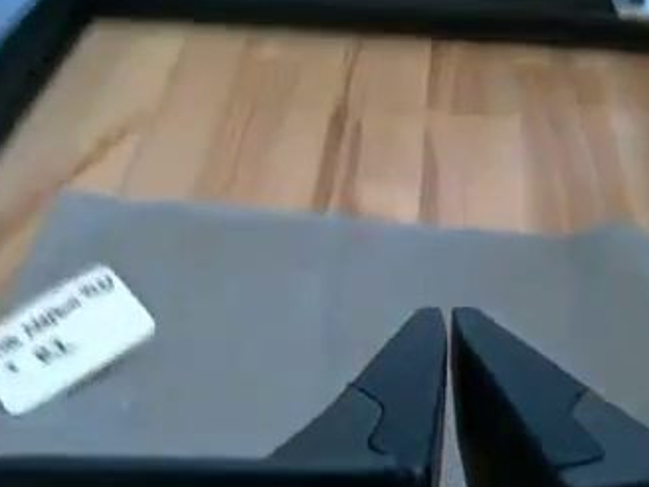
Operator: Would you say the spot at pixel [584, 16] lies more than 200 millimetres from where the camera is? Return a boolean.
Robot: True
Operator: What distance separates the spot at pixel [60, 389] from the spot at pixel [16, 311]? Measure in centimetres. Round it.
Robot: Somewhere around 4 centimetres.
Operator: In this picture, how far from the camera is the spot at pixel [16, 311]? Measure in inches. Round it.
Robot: About 10 inches.
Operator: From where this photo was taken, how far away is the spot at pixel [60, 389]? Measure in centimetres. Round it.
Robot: Depth: 22 centimetres.
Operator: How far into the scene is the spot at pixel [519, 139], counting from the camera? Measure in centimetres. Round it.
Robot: I'd estimate 29 centimetres.
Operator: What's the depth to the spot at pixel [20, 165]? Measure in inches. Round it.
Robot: Roughly 12 inches from the viewpoint.
